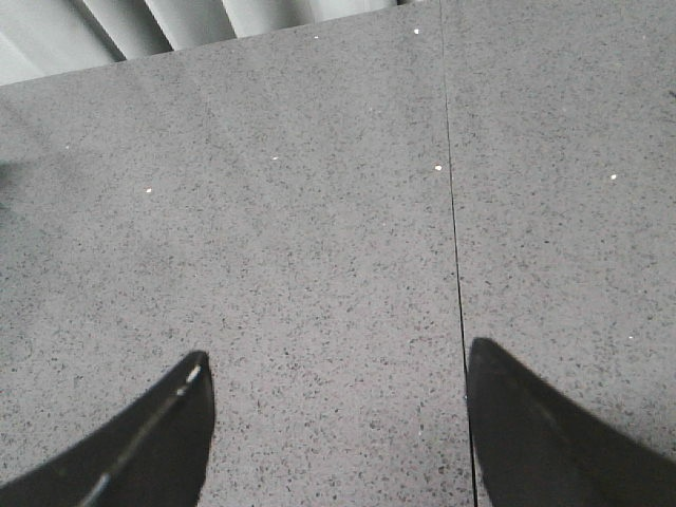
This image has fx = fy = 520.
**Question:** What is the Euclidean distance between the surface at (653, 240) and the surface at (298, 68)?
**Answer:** Around 14.3 inches.

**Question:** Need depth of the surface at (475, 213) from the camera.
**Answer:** Around 15.1 inches.

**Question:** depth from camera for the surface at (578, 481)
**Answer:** Around 2.6 inches.

